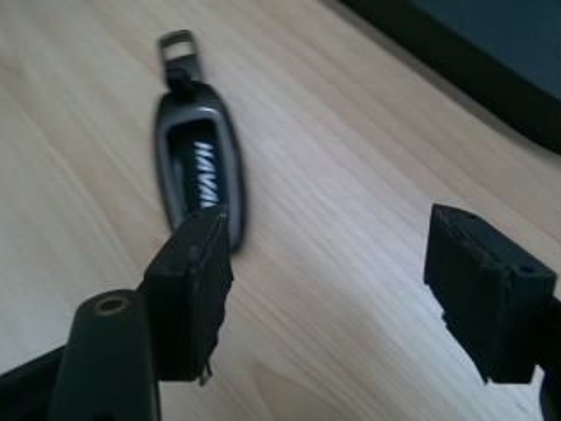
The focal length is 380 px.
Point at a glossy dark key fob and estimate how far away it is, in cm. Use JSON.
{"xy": [197, 149], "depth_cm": 17.8}
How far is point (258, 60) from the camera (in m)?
0.213
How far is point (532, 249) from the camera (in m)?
0.170
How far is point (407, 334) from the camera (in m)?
0.162
